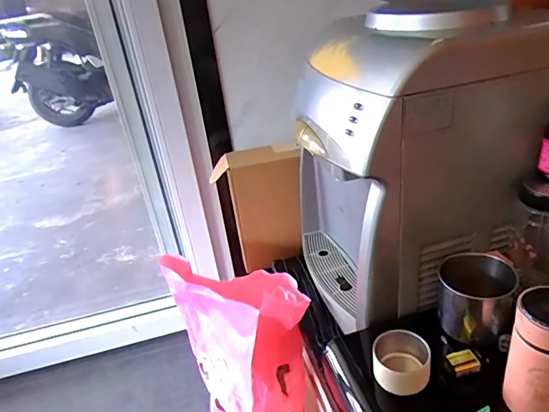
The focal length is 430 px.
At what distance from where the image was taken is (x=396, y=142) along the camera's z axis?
47.9cm

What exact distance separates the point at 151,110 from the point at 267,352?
1.781 ft

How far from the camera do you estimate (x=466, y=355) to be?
51.0 centimetres

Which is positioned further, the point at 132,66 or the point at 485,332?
the point at 132,66

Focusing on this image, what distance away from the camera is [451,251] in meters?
0.583

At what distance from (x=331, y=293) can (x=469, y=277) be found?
0.225m

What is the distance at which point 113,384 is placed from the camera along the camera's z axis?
3.720ft

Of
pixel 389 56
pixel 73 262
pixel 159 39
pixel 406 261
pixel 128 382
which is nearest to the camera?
pixel 389 56

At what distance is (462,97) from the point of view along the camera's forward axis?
1.560ft

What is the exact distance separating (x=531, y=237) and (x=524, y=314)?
0.202m

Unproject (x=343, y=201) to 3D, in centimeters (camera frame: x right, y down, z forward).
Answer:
(12.1, -0.7, 74.3)

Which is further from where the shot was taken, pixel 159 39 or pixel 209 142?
pixel 209 142

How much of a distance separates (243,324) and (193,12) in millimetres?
585

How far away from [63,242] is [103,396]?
3.356 feet

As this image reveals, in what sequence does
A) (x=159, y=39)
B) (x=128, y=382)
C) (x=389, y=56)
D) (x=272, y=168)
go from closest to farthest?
(x=389, y=56)
(x=159, y=39)
(x=272, y=168)
(x=128, y=382)

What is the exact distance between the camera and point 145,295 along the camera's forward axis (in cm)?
129.9

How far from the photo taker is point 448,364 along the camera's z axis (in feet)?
1.683

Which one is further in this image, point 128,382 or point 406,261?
point 128,382

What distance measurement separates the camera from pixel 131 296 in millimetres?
1344

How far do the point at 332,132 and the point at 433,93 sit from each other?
0.447 feet

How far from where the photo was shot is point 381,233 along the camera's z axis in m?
0.547

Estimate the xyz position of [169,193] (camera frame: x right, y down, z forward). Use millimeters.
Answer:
(-253, -31, 1045)

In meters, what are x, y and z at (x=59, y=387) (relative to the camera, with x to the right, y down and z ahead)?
(-0.569, 0.481, 1.157)
